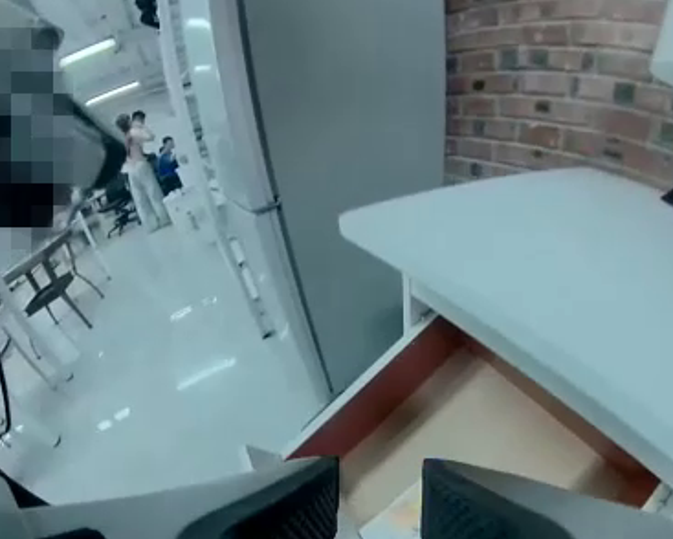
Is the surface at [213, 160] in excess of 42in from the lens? nope
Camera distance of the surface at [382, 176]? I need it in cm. 69.9
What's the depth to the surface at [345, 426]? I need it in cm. 31.1
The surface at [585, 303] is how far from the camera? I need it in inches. 4.6
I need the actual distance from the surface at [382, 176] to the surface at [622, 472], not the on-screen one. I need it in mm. 731
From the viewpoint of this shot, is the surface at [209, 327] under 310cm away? yep
